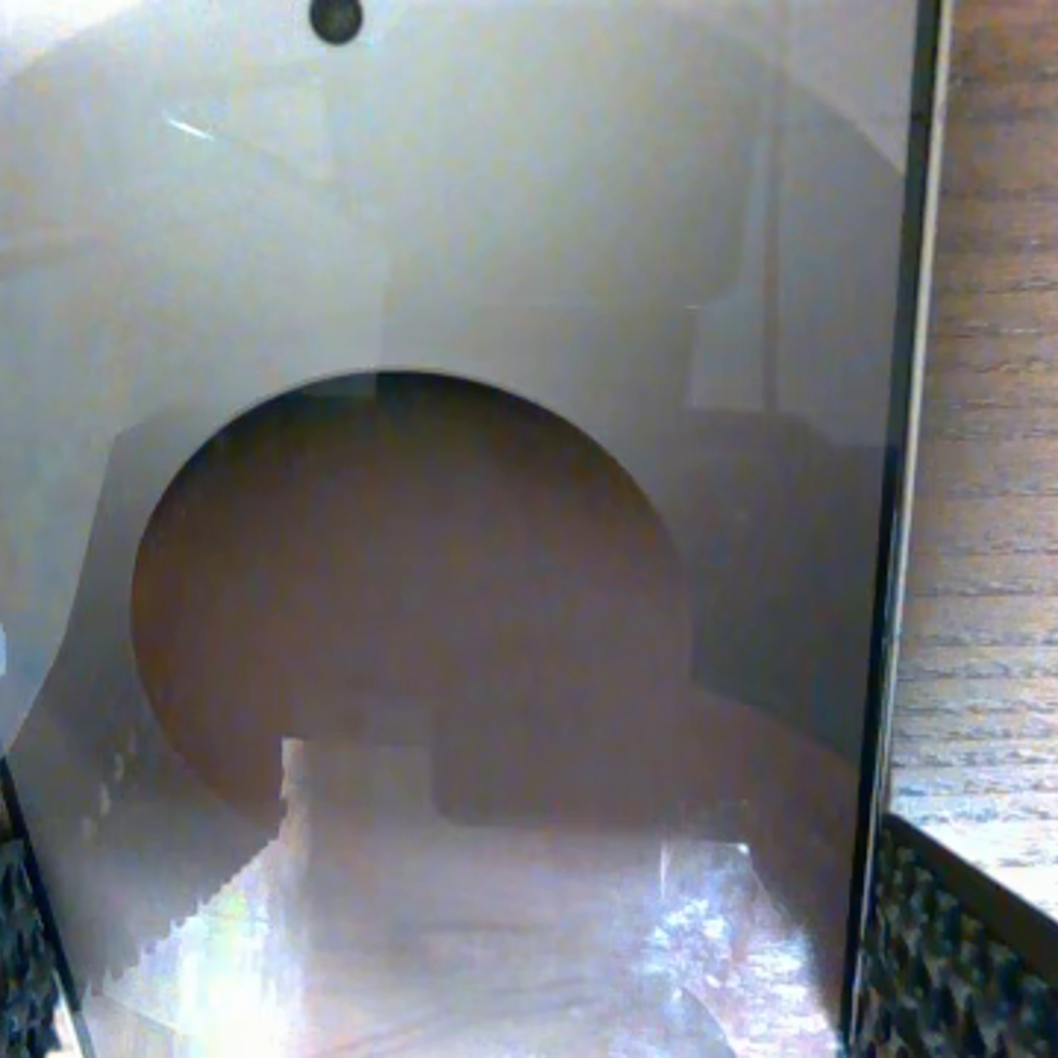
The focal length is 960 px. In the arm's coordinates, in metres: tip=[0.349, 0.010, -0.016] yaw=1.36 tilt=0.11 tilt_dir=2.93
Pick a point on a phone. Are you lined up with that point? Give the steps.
Phone: pixel (386, 304)
Going straight down, the gripper lands at: (465, 867)
Gap right in the picture ≈ -0.006 m
Gap up in the picture ≈ 0.056 m
Picture right, in the arm's axes = (cos(yaw), sin(yaw)) = (cos(1.36), sin(1.36)) = (0.209, 0.978)
Picture up, in the arm's axes = (-sin(yaw), cos(yaw)) = (-0.978, 0.209)
Move = gap right * picture right + gap up * picture up = -0.006 * (0.209, 0.978) + 0.056 * (-0.978, 0.209) = (-0.056, 0.006) m
New position = tip + move = (0.349, 0.010) + (-0.056, 0.006) = (0.293, 0.016) m
Distance to move = sqrt((-0.056)^2 + 0.006^2) = 0.056 m
Lined up (within 0.02 m)? 0.056 >= 0.02, so no
